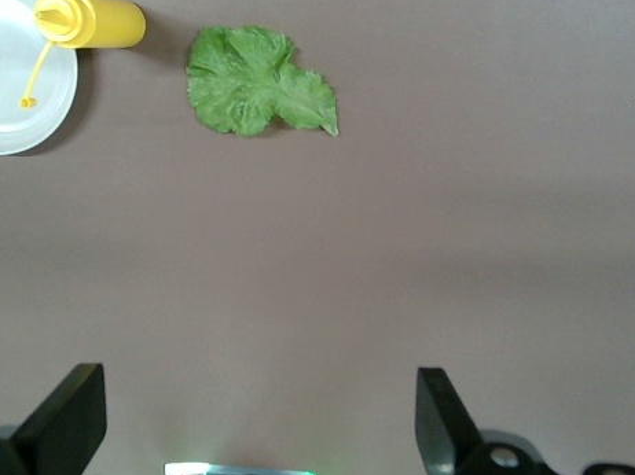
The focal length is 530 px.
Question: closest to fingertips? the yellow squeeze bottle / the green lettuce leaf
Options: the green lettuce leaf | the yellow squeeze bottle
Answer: the yellow squeeze bottle

